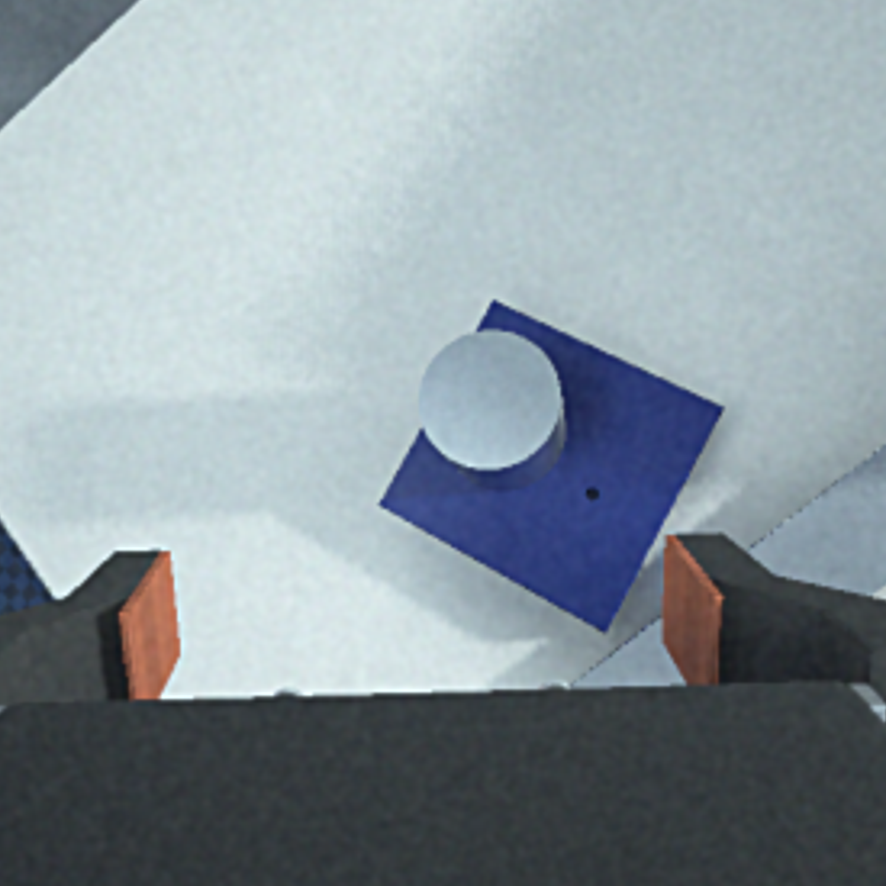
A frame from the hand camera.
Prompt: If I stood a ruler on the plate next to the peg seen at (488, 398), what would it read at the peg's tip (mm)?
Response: 46 millimetres

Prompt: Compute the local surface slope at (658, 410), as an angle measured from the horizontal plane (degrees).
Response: 0 degrees

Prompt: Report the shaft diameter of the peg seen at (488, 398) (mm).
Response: 40 millimetres

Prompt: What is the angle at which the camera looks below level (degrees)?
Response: 76 degrees

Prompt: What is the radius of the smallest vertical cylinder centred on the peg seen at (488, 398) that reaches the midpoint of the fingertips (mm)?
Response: 57 millimetres

